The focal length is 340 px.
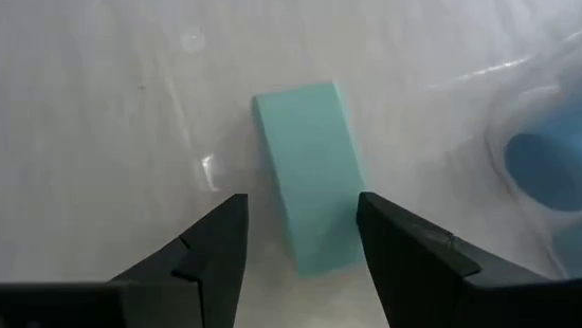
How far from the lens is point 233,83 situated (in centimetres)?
12.9

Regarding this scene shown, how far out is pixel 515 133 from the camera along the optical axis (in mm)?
140

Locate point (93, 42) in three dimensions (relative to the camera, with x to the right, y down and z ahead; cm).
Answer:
(-7.4, -4.5, 12.5)

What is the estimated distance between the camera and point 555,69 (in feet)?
0.477

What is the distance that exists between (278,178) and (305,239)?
21mm

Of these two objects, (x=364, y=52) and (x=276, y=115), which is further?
(x=364, y=52)

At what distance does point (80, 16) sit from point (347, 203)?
0.120 meters

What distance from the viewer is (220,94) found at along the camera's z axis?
5.04 inches

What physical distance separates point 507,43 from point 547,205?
0.222 ft

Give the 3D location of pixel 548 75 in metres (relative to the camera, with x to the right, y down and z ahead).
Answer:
(0.107, -0.037, 0.145)

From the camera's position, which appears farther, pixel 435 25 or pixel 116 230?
pixel 435 25

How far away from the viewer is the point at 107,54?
12.5cm

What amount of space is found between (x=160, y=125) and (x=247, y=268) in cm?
6.0

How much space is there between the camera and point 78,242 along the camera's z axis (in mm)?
117

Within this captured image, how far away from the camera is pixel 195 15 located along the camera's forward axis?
5.13 inches

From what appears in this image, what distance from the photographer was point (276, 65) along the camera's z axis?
0.132 meters

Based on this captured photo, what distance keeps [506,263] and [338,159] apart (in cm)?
6.0

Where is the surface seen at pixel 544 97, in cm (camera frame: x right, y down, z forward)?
(10.4, -2.7, 14.3)

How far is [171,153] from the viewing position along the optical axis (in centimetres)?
12.4

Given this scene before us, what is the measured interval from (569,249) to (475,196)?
0.042 meters
